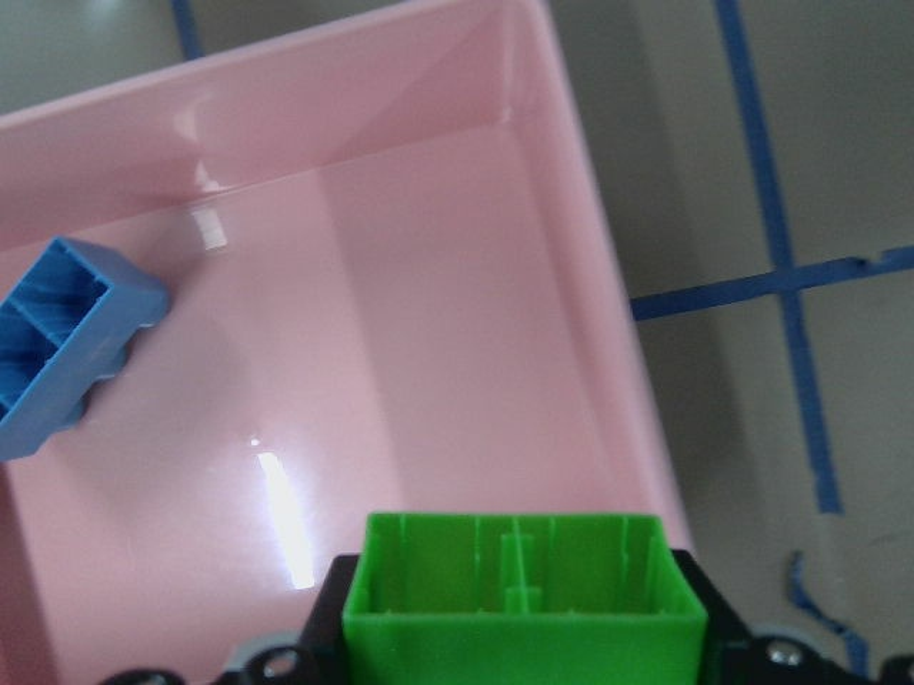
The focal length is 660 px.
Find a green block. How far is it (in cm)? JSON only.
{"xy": [569, 598], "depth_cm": 14.7}
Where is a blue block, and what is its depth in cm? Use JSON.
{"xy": [72, 314], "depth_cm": 26.4}
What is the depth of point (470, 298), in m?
0.278
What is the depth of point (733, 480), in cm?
27.7
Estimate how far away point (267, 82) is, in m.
0.218
